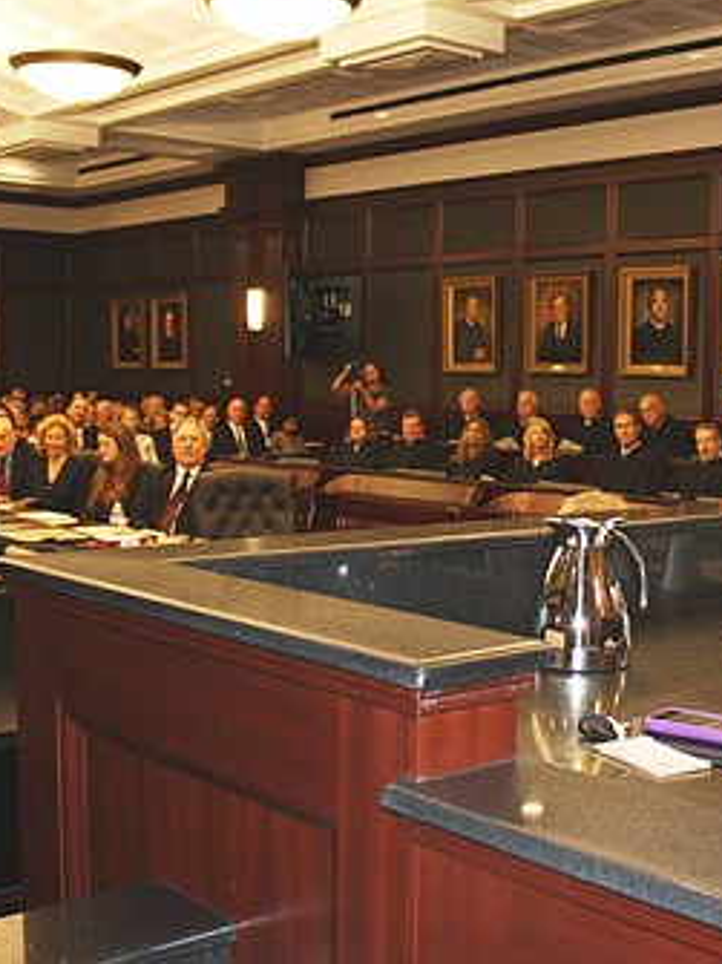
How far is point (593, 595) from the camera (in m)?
2.402
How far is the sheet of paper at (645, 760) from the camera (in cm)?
175.9
